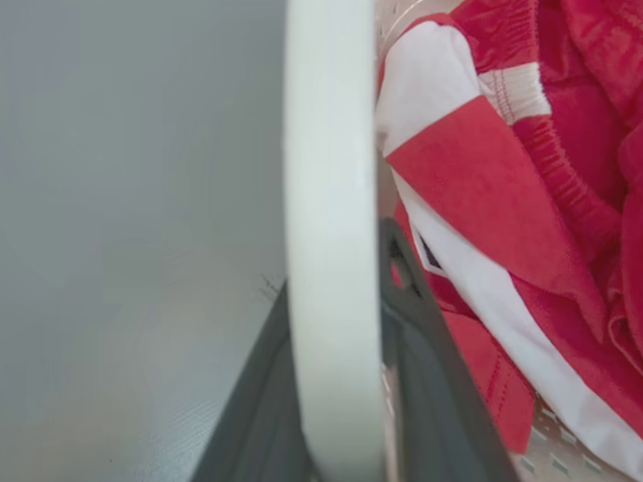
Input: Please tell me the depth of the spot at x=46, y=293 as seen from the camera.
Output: 18.8 cm
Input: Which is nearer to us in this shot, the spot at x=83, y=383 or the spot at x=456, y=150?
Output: the spot at x=456, y=150
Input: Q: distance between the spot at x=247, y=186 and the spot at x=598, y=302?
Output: 13.7 cm
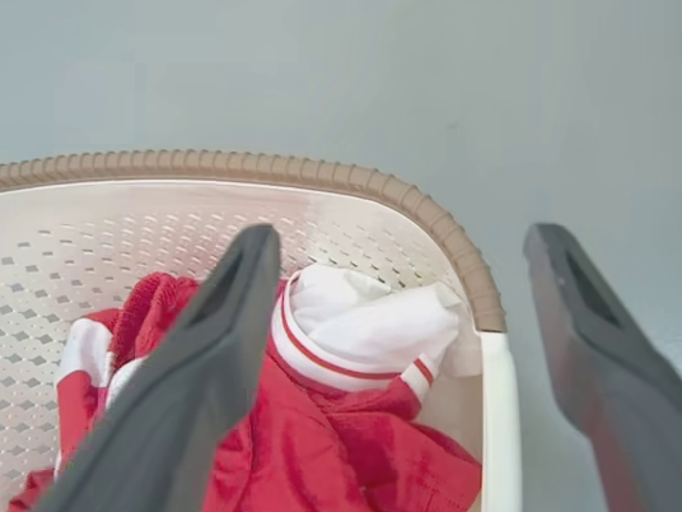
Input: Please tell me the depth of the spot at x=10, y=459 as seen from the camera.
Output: 35.0 cm
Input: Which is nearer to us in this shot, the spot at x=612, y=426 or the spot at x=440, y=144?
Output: the spot at x=612, y=426
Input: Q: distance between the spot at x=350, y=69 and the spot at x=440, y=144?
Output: 8.2 cm
